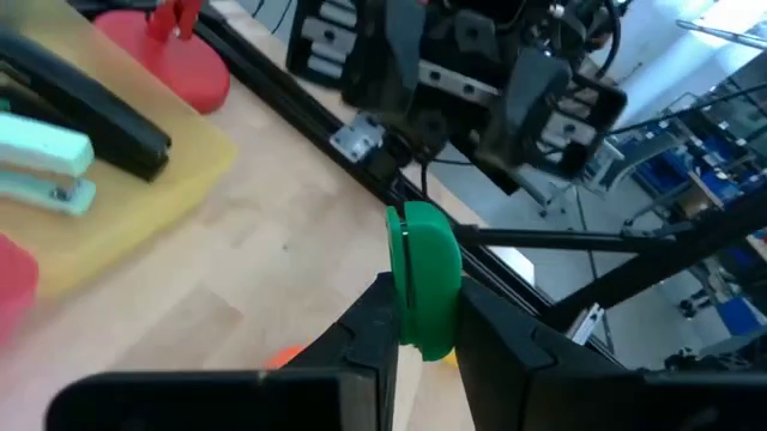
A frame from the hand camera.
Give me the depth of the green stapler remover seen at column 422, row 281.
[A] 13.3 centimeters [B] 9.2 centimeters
B

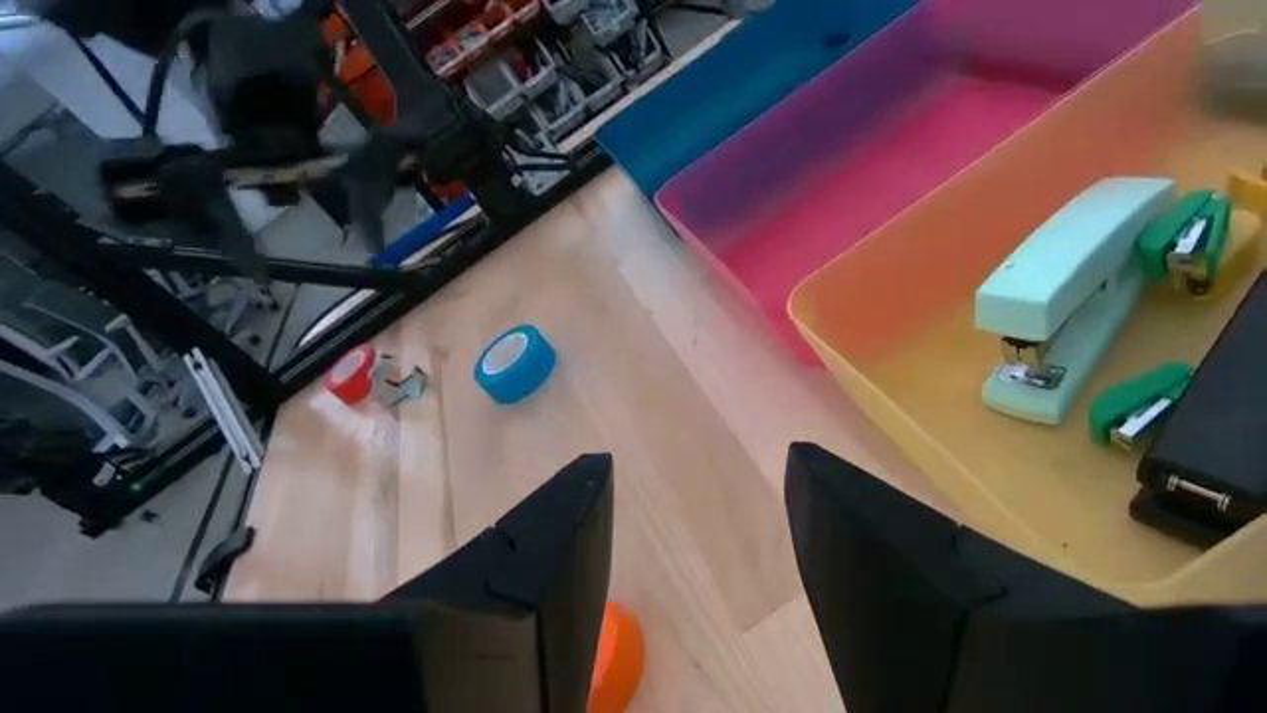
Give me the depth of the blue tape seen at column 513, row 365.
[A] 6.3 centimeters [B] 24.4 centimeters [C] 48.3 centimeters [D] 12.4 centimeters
C

